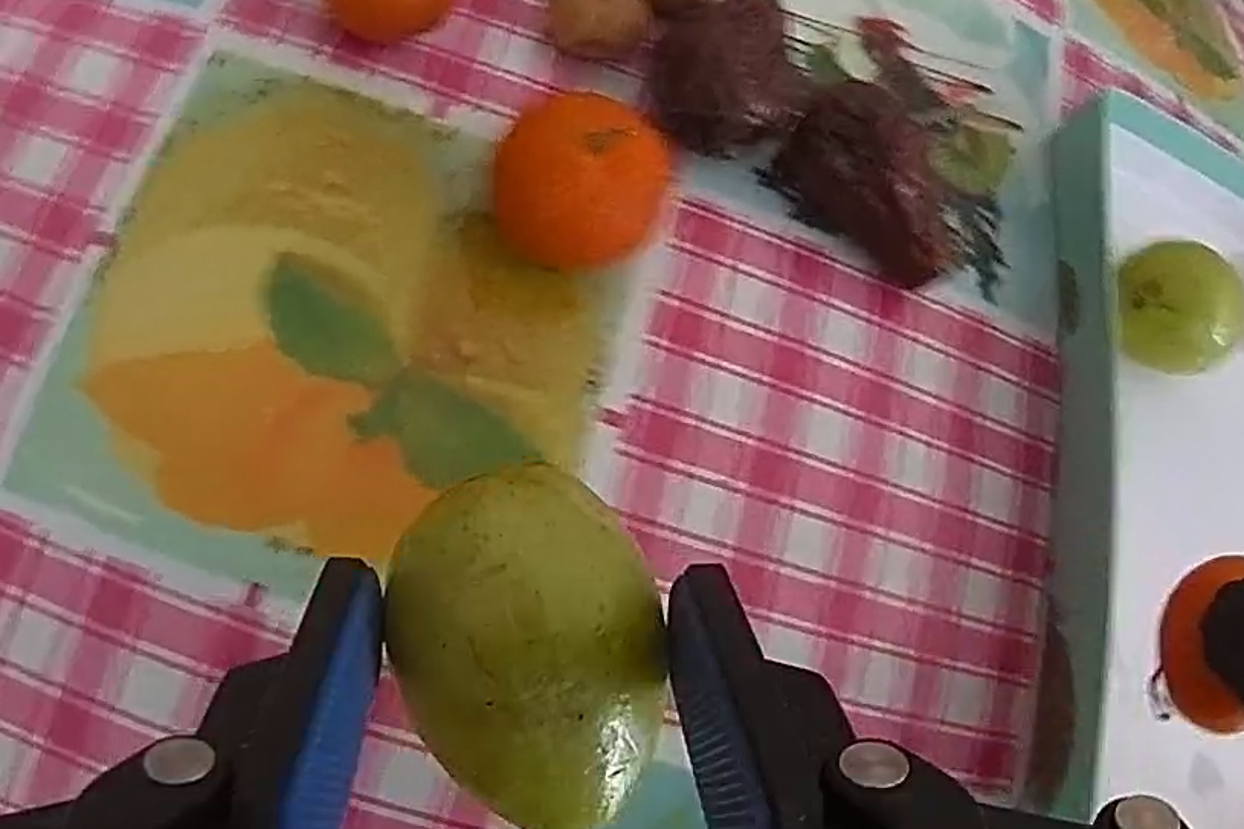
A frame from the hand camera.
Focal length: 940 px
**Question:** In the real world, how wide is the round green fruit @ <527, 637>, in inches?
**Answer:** Roughly 1.4 inches.

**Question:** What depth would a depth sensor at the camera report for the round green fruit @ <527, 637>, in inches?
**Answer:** Looks like 4.3 inches.

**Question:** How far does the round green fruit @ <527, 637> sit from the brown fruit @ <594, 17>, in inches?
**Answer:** About 6.1 inches, straight-line.

